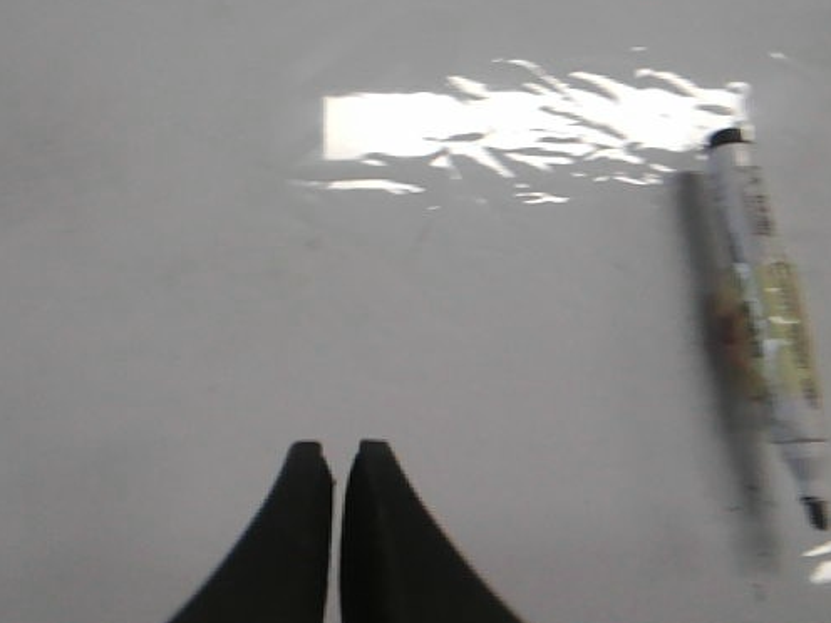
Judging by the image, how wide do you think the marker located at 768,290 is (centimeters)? 2.0 cm
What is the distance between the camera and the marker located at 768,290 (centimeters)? 25.6 cm
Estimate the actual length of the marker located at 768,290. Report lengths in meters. 0.130 m
